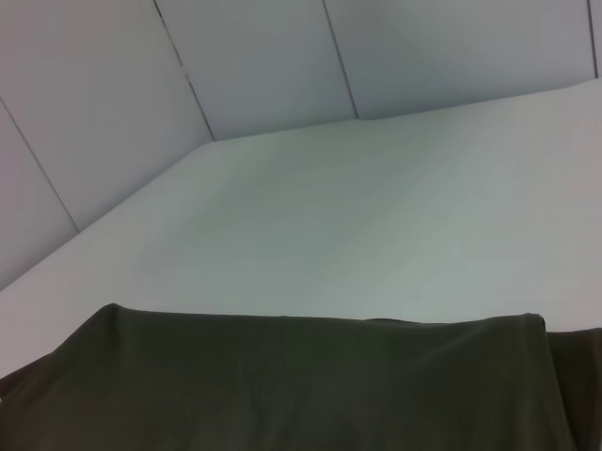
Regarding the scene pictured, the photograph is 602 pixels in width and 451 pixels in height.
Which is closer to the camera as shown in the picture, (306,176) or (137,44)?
(306,176)

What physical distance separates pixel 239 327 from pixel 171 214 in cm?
42.0

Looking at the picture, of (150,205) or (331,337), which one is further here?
(150,205)

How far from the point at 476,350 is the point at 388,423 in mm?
78

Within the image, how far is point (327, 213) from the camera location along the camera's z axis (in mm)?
744

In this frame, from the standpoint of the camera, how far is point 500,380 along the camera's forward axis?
36.6 centimetres

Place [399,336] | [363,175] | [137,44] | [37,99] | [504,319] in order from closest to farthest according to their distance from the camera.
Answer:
[504,319], [399,336], [363,175], [37,99], [137,44]

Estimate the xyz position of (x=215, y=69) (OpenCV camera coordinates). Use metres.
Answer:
(-0.187, -0.326, 1.185)

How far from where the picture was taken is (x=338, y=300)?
1.829 feet

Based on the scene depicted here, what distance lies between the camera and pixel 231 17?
1092 mm

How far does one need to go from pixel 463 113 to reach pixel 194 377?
2.005 feet

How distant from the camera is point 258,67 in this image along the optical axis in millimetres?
1126

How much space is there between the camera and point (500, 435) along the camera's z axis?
0.338 metres

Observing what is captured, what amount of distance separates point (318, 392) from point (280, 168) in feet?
1.875

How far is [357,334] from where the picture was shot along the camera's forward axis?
48.9cm

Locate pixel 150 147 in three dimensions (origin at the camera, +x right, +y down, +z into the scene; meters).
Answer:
(-0.320, -0.165, 1.171)

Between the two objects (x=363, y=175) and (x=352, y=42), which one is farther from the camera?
(x=352, y=42)

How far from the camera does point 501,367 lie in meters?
0.372

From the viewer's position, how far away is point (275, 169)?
97.1cm

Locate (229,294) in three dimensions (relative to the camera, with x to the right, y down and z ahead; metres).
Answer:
(-0.087, 0.076, 0.640)

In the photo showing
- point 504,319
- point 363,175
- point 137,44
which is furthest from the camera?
point 137,44

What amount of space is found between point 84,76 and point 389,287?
2.537 ft

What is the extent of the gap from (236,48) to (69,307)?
61.4cm
